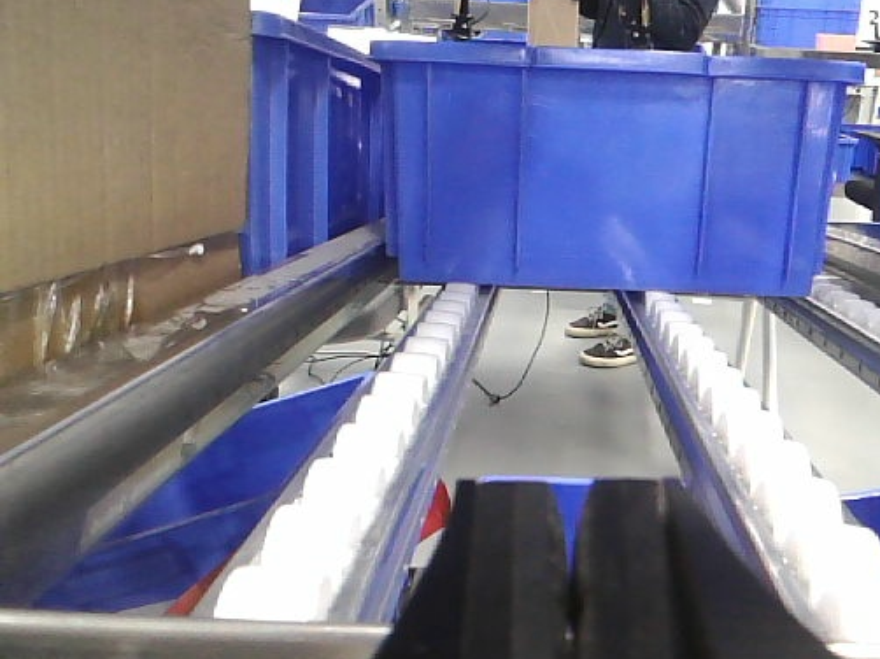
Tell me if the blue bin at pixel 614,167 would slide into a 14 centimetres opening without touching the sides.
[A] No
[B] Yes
A
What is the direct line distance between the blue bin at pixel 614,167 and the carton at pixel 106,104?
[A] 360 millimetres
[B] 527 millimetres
A
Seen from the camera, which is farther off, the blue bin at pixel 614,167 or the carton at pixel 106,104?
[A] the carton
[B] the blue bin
B
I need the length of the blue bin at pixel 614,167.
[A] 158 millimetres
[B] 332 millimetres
B
